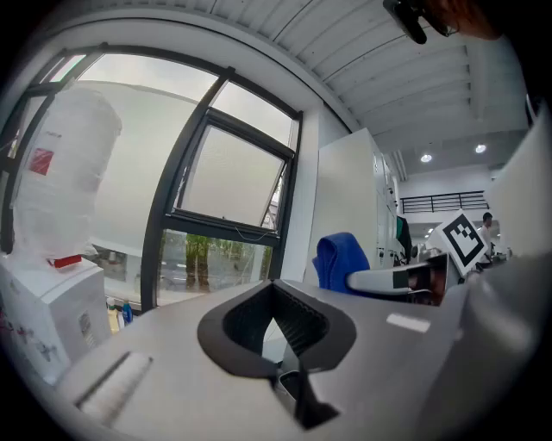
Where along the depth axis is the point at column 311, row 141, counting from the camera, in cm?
I'd say 109.5 cm.
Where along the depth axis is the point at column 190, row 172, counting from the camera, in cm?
I'd say 88.6 cm.
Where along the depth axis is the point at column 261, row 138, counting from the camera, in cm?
I'd say 101.1 cm.
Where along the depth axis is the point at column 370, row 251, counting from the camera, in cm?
I'd say 55.2 cm.
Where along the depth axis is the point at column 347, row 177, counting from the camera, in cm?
I'd say 74.6 cm.
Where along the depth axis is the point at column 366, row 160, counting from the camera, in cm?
I'd say 64.7 cm.
